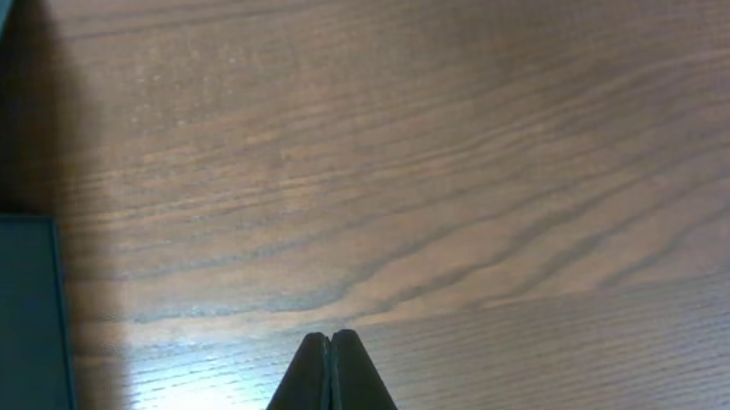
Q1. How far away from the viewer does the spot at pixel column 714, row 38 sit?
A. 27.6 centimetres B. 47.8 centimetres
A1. A

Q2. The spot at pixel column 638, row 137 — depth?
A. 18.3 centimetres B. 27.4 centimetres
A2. B

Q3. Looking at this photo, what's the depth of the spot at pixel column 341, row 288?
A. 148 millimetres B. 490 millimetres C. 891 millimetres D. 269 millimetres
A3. D

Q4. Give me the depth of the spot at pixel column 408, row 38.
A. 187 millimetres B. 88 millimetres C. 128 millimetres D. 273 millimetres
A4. D

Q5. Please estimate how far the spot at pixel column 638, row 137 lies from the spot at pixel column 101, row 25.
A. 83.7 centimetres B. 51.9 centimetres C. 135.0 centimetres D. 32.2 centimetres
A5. D

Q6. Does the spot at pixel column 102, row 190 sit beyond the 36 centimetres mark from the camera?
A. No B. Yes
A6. A

